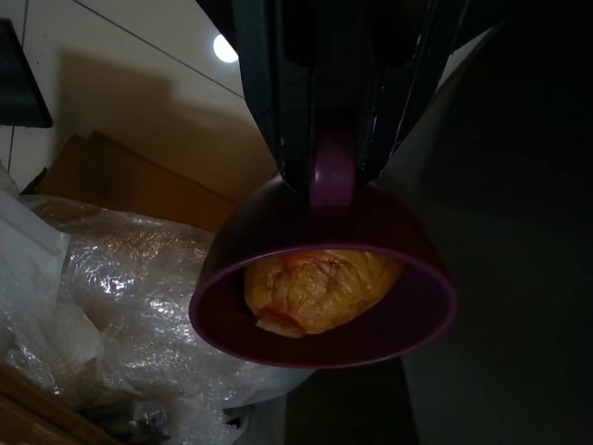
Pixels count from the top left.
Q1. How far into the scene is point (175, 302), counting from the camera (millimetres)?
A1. 630mm.

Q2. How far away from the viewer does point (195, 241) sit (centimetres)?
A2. 65.6cm.

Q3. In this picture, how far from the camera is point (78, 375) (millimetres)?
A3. 618mm.

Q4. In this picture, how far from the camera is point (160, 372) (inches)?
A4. 25.2in.

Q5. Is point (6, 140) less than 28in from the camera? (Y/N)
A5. N.

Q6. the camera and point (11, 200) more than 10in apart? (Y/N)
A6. Y.

